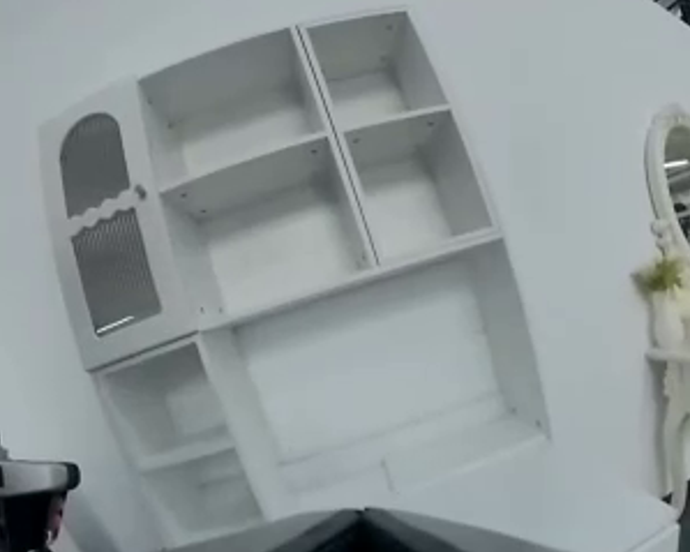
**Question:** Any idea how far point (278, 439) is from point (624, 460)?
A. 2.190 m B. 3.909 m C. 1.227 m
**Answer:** C

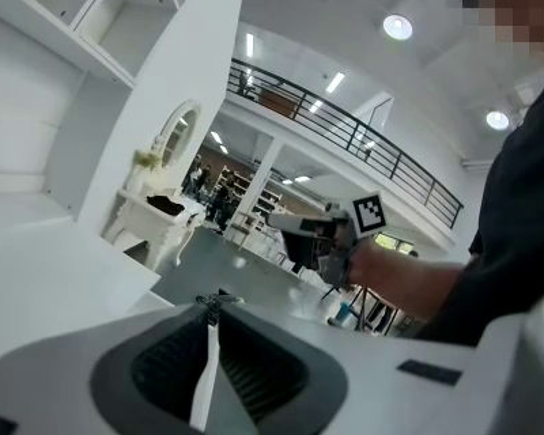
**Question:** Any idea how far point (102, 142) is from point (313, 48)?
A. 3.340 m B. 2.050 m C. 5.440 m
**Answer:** C

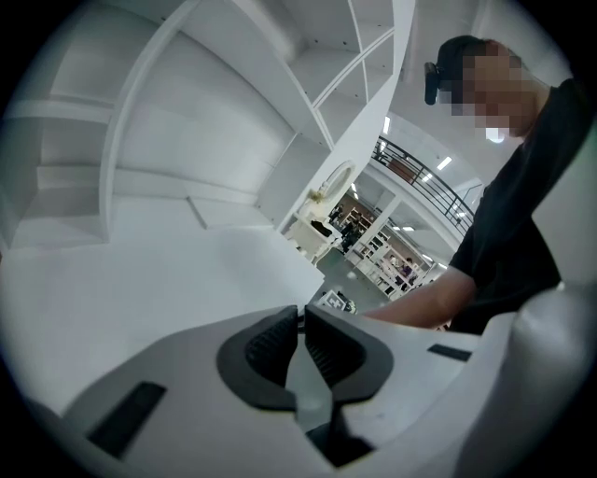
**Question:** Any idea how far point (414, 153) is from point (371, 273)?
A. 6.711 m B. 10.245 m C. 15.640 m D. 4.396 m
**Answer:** D

